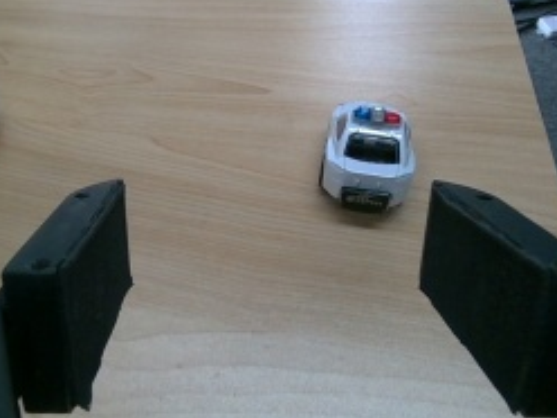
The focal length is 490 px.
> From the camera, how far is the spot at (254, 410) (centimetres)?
About 18 centimetres
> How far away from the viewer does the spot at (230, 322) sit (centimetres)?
About 20 centimetres
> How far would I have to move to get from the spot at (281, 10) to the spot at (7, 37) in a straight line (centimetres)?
About 19 centimetres
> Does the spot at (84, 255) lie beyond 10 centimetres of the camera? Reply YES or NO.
NO
